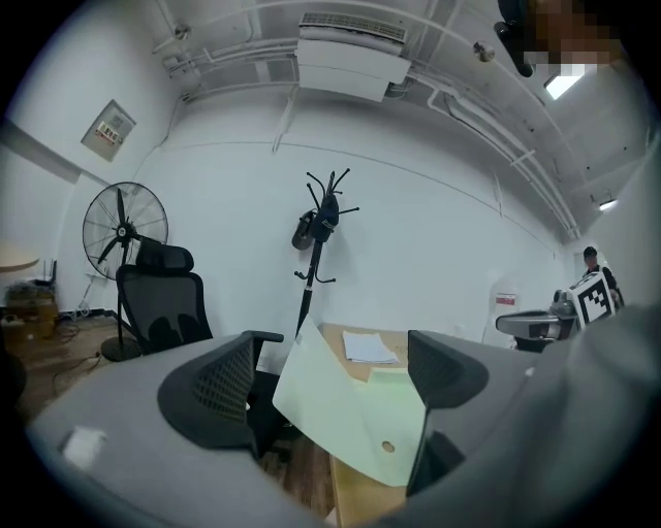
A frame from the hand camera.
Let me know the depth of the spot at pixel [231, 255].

About 98.5 centimeters.

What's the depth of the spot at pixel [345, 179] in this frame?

About 113.0 centimeters.

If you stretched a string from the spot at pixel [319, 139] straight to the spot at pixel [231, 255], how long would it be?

About 119.9 centimeters.

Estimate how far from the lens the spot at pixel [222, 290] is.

About 95.3 centimeters.

